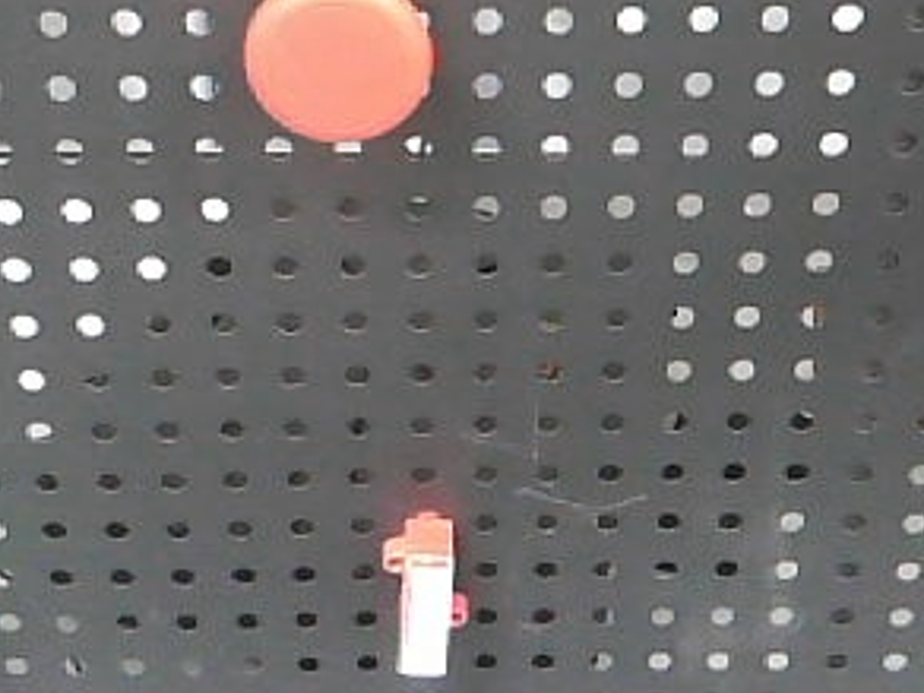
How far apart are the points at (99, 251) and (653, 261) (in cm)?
13.0
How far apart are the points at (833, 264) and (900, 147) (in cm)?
3.3
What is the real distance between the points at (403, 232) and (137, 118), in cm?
6.7
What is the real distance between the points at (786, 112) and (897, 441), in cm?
10.0
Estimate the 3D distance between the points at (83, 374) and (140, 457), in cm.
2.8
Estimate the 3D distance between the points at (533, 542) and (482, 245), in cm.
9.1
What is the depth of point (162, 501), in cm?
39.7
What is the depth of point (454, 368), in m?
0.383
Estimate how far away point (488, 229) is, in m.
0.365
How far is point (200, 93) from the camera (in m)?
0.347
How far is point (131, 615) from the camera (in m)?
0.415
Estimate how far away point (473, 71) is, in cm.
34.6
